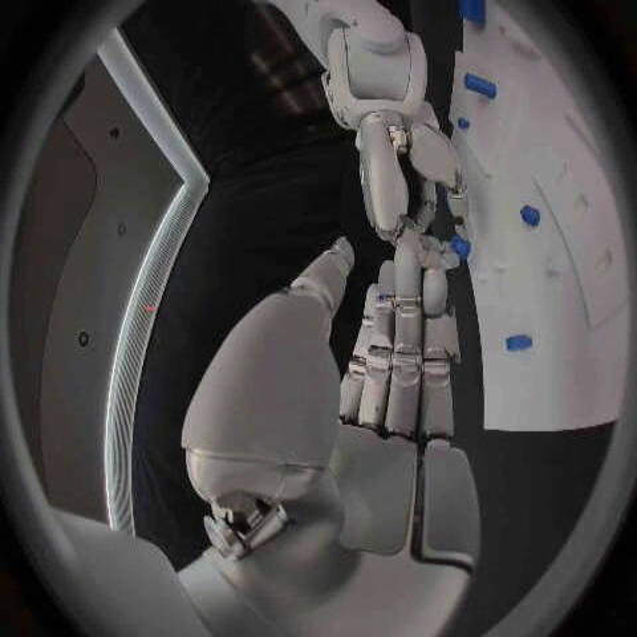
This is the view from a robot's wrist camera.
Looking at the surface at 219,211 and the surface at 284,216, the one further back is the surface at 219,211.
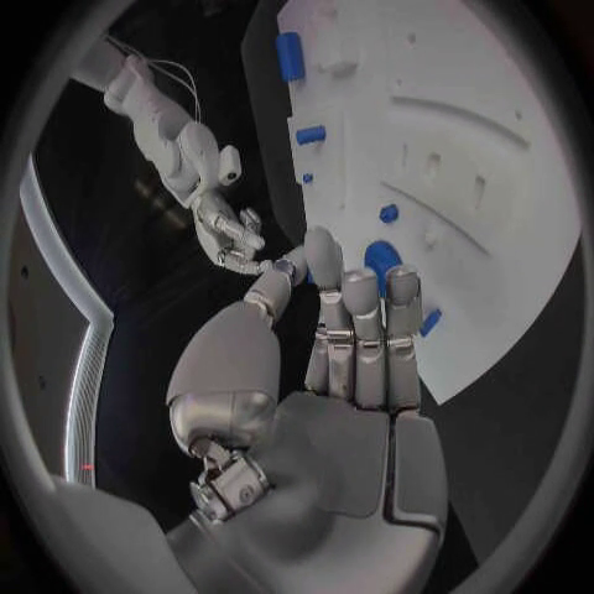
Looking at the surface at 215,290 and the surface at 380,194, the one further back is the surface at 215,290.
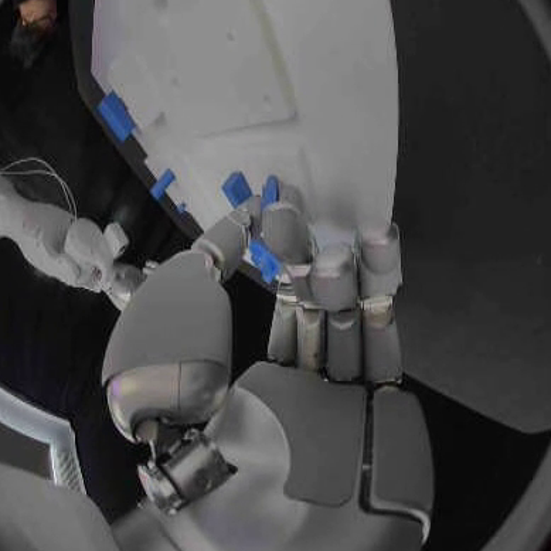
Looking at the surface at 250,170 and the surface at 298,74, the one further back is the surface at 250,170.
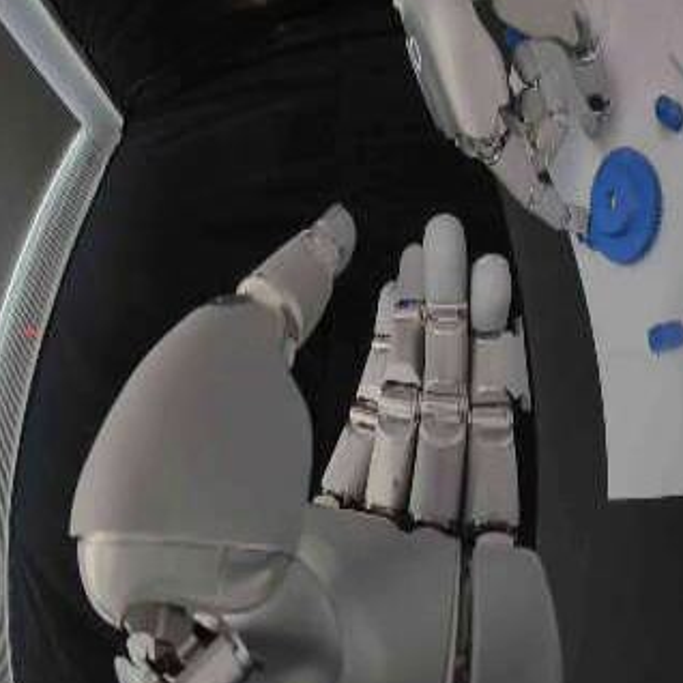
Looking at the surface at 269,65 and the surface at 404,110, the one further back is the surface at 269,65.
